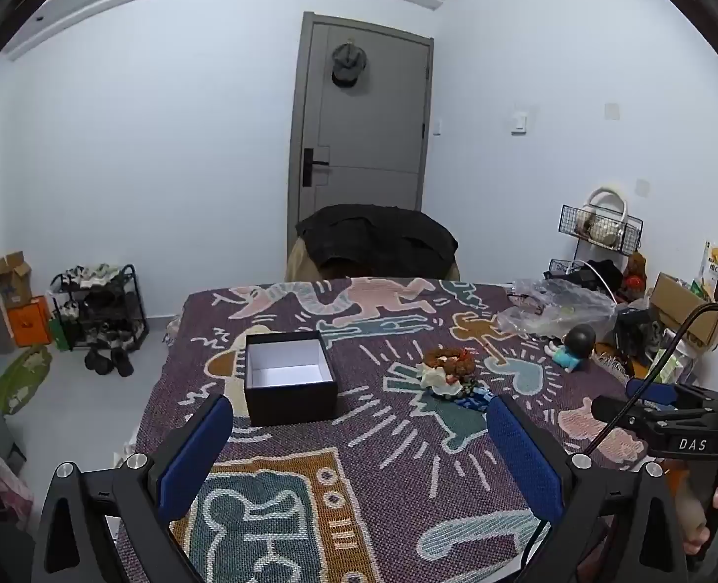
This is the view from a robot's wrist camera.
How far does the camera sit from point 437,315, in inches? Tell me briefly.
Answer: Maybe 24.6 inches.
What's nearer the camera in this picture, point 139,204 or point 308,262? Tell me briefly.
Answer: Point 308,262 is in front.
Does point 431,212 lie beyond 50 inches of the camera?
Answer: yes
Of point 171,478 and point 532,236, which has the smaller depth? Tell me briefly.
Answer: That's point 171,478.
Depth to point 273,142, please. I need it in inches. Tell me briefly.
Answer: 62.1 inches, roughly.
